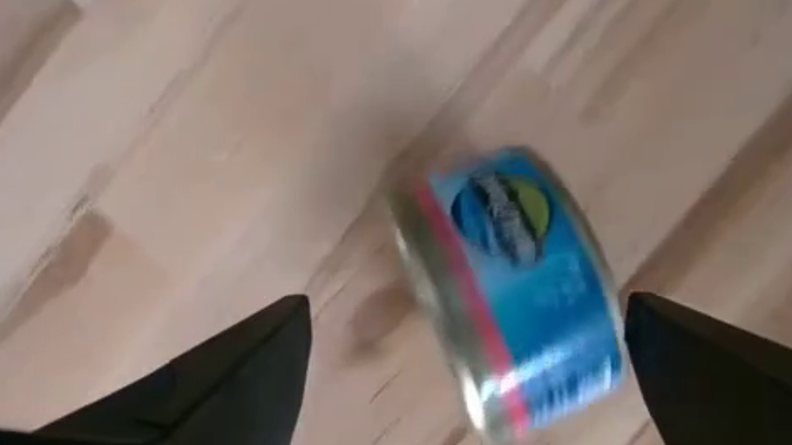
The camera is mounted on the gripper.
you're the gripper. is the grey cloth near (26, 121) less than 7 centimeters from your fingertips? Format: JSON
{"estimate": null}
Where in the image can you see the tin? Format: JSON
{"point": [515, 298]}
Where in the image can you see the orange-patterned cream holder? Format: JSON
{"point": null}
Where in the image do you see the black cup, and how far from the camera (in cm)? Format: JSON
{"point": null, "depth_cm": null}
